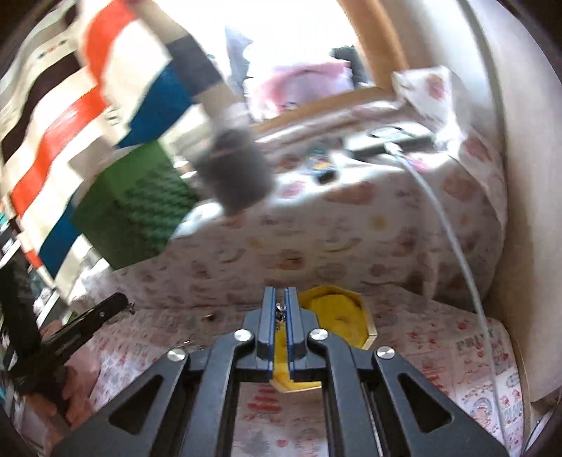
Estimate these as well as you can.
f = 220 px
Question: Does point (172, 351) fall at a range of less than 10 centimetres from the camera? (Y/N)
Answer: Y

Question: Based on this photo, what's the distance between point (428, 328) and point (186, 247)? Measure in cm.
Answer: I'd say 31.0 centimetres.

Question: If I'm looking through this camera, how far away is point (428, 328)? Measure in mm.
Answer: Estimated at 181 millimetres.

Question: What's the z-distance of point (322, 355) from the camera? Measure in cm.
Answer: Looks like 7.1 centimetres.

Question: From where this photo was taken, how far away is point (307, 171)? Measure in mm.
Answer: The depth is 234 millimetres.

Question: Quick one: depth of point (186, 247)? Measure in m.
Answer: Estimated at 0.261 metres.

